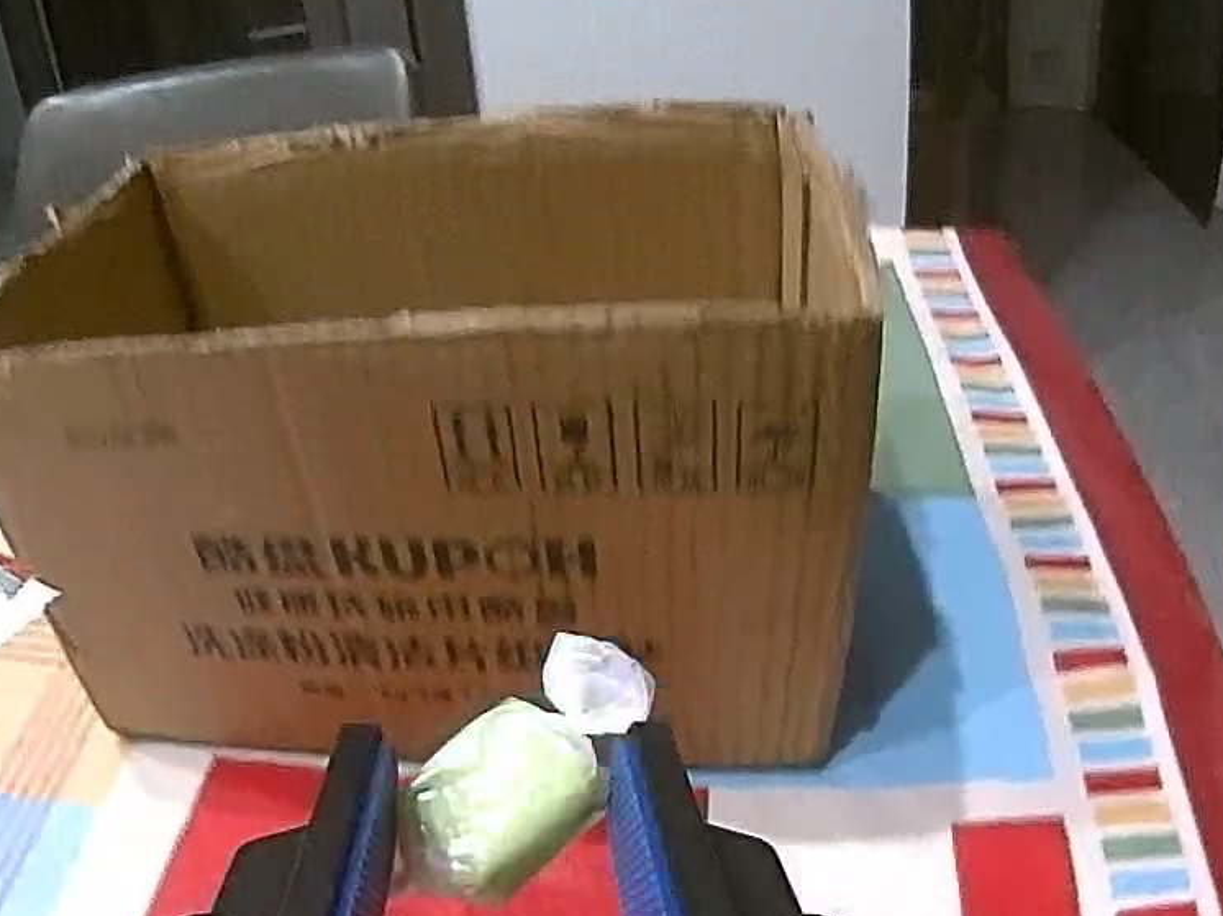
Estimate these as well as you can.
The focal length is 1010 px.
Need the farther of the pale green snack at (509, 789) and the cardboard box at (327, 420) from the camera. the cardboard box
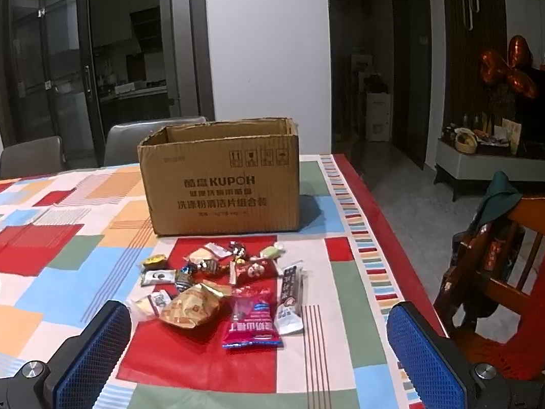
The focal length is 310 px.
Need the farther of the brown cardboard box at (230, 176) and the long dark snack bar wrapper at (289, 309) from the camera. the brown cardboard box
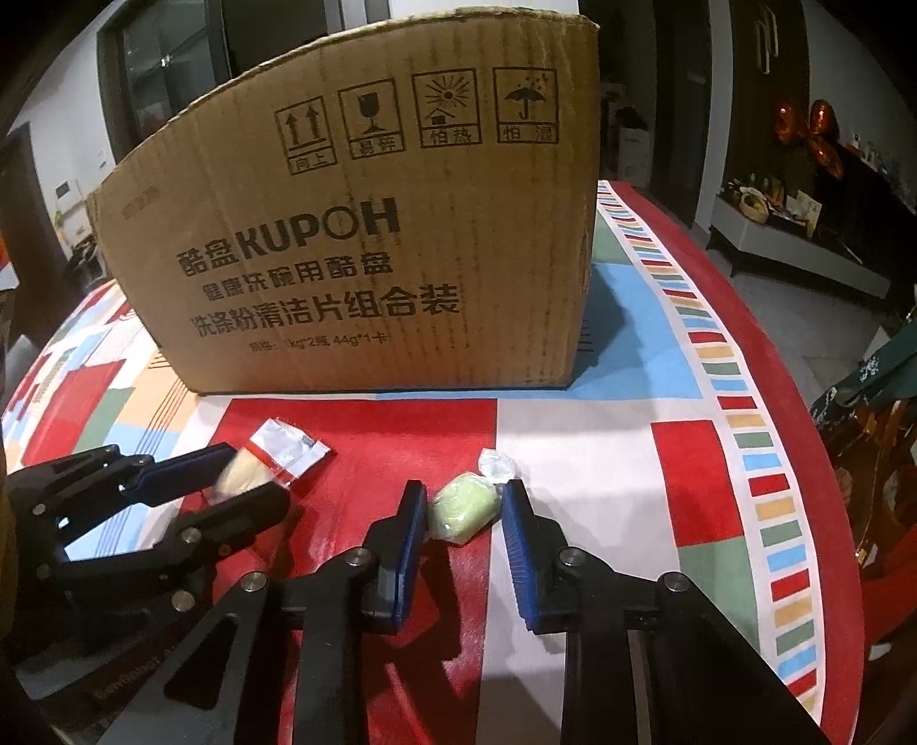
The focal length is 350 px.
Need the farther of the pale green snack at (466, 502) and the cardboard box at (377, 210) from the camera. the pale green snack
